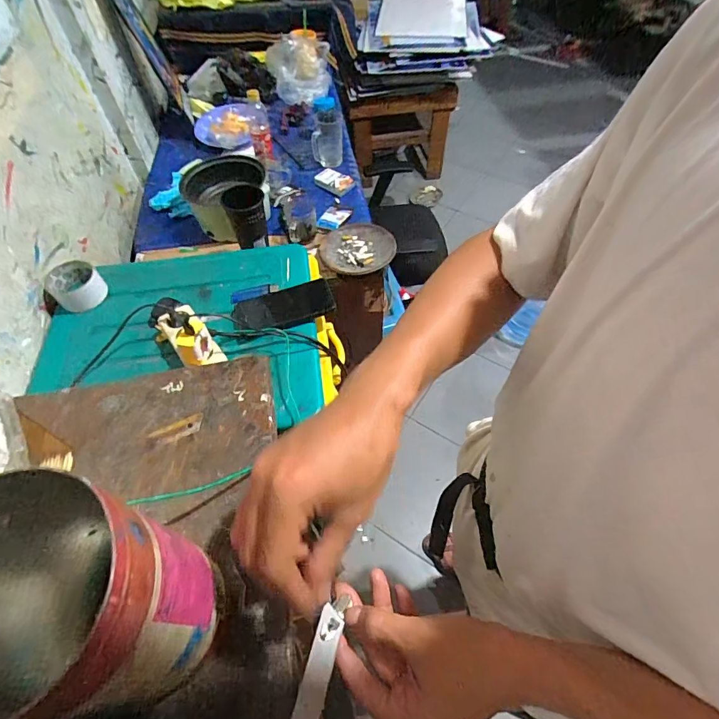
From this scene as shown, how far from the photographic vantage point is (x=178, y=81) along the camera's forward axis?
131.3 centimetres

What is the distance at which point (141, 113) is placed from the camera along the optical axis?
1.138 meters

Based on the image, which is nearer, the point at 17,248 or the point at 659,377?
the point at 659,377

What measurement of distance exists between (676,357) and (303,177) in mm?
1120

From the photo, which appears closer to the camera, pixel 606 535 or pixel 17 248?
pixel 606 535

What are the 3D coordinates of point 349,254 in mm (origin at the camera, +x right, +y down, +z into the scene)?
(-23, -244, 979)

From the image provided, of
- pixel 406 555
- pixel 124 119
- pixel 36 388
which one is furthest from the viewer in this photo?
pixel 406 555

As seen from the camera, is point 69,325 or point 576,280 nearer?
point 576,280

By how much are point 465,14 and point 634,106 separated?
215.9cm

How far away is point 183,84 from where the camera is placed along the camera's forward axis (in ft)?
4.370

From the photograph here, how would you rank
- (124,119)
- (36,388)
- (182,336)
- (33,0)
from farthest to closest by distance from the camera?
(124,119), (33,0), (36,388), (182,336)

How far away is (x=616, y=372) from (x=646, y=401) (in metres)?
0.025

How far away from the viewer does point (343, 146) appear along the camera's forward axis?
1.183 metres

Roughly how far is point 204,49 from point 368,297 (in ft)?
3.407

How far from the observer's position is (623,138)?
0.255 meters

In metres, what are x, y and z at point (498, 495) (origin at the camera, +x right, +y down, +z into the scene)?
(0.123, 0.120, 0.374)

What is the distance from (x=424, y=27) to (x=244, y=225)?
1.646 metres

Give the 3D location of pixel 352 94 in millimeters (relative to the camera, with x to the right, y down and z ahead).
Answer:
(-29, -1154, 1837)

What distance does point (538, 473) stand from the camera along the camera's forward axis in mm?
305

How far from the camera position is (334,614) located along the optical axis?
1.025 ft

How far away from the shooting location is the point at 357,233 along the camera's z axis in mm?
1002

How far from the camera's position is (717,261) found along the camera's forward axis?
0.184m

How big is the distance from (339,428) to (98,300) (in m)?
0.680
